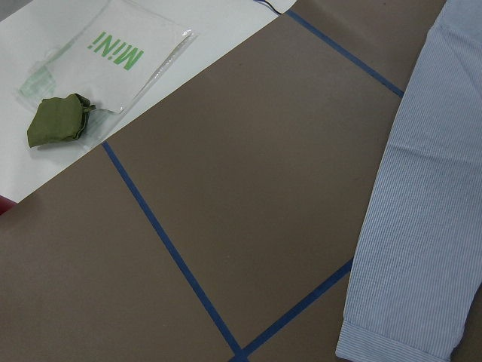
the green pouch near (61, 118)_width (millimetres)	126
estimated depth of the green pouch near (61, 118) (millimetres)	718
